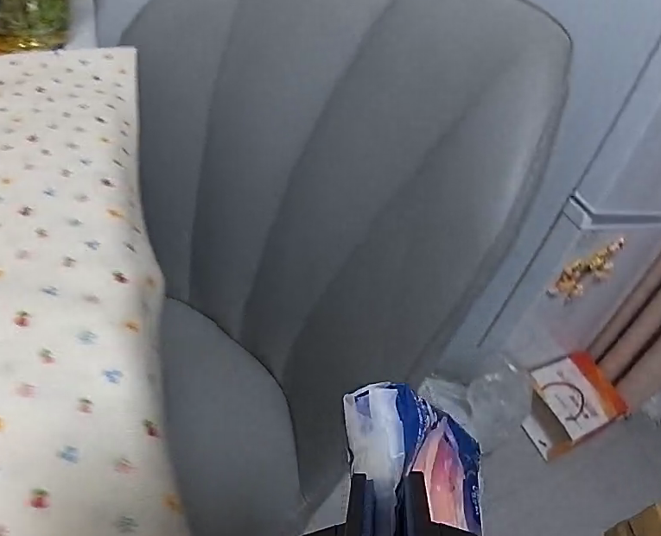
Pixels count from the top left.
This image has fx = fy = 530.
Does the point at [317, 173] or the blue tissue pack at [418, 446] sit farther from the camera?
the point at [317, 173]

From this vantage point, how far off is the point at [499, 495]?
roughly 102.2cm

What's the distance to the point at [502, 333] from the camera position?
roughly 103.4cm

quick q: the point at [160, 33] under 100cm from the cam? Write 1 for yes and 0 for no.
1

